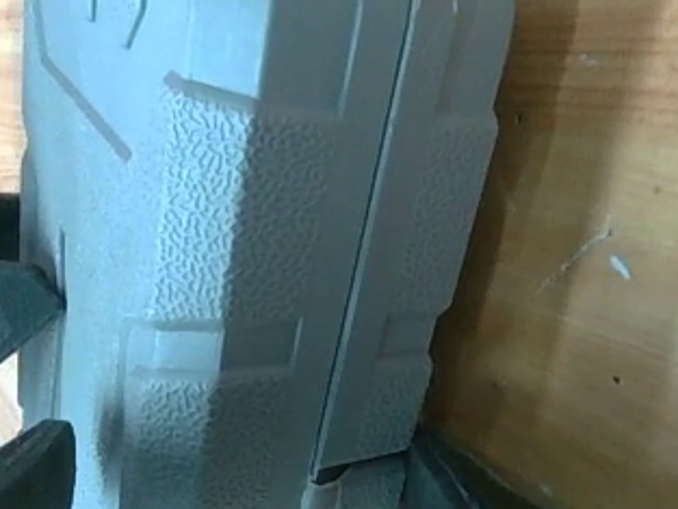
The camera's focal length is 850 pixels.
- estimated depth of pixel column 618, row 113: 11.9 centimeters
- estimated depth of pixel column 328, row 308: 11.6 centimeters
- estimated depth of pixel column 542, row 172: 13.1 centimeters
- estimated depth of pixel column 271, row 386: 11.6 centimeters
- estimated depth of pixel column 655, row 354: 11.6 centimeters
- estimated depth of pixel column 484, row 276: 14.2 centimeters
